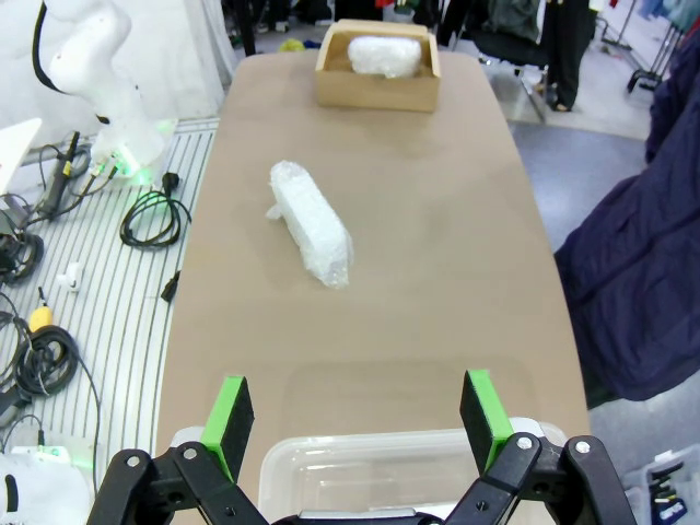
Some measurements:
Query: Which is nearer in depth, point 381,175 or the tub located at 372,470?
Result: The tub located at 372,470.
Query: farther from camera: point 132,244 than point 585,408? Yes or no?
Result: Yes.
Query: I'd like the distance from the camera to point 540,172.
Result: 194.3 cm.
